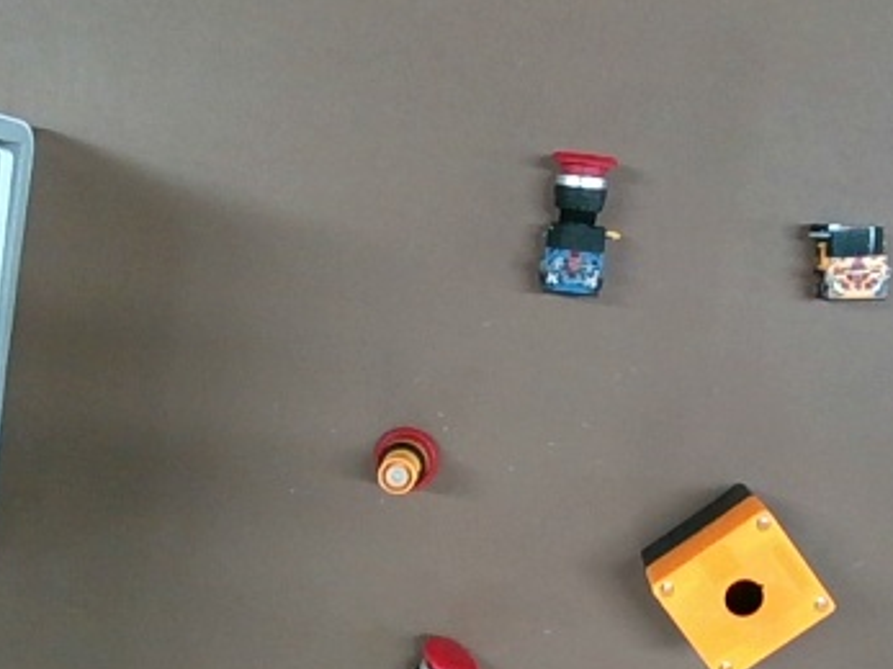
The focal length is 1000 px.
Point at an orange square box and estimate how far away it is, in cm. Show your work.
Location: (729, 572)
Opposite edges: (677, 624), (793, 543)
Size in pixels = sqrt((793 - 677)^2 + (624 - 543)^2) = 141 px
Real size ≈ 7.8 cm
Depth = focal length * real size / size in pixels = 1000 * 7.8 / 141 = 55.3 cm
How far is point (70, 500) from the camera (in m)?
0.607
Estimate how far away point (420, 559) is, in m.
0.612
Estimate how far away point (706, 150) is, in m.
0.572
